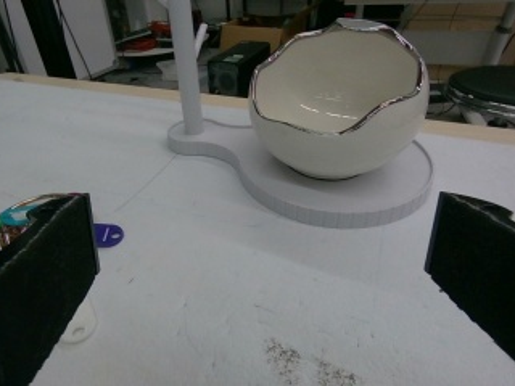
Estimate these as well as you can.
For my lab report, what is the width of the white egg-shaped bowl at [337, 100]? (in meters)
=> Roughly 0.124 meters.
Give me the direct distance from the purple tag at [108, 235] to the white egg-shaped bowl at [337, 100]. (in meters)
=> roughly 0.228 meters
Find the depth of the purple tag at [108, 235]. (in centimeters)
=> 26.3 centimeters from the camera.
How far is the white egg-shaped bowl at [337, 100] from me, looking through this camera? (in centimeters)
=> Roughly 31.6 centimeters from the viewpoint.
